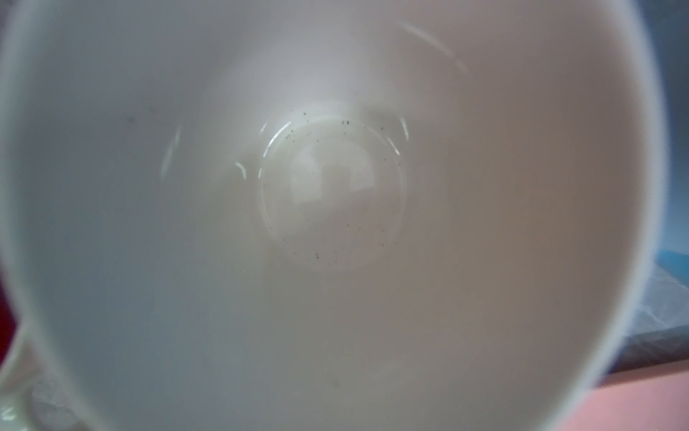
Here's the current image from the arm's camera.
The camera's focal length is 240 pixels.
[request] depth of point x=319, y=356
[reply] about 4.1 in
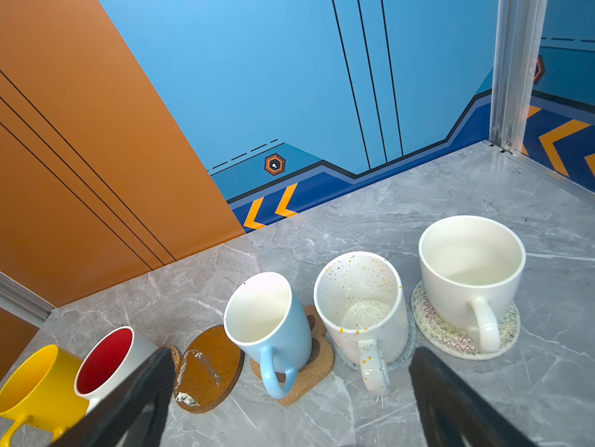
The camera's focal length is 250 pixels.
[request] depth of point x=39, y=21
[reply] about 14.2 in
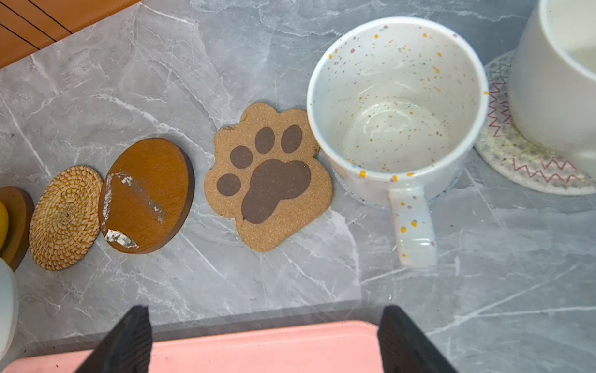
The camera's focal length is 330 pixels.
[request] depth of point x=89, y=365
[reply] about 2.9 in
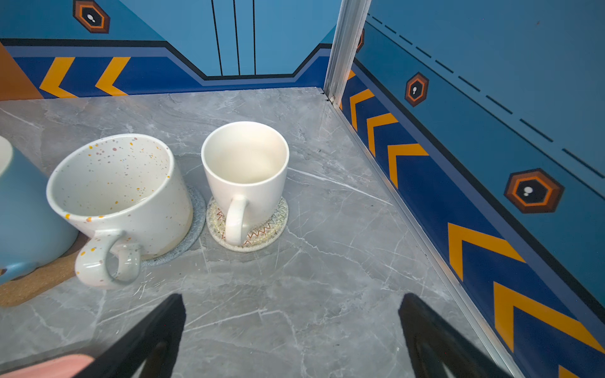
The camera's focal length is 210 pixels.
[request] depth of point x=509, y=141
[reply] about 9.4 in
